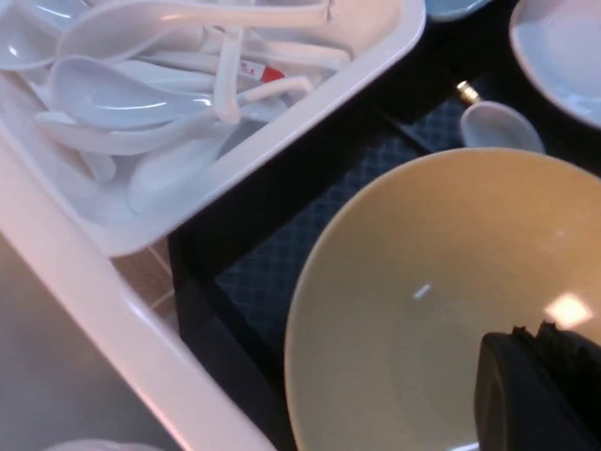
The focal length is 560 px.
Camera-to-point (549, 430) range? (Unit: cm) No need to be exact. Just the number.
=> 8
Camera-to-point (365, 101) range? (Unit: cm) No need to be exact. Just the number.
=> 41
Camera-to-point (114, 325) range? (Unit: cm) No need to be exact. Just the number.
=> 20
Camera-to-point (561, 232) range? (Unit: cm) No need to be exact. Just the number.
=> 34
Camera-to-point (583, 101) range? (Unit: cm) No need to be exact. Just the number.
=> 42
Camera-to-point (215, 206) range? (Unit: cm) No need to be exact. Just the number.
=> 38
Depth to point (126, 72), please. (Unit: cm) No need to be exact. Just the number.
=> 34
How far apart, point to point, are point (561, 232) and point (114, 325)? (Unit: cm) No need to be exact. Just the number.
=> 26
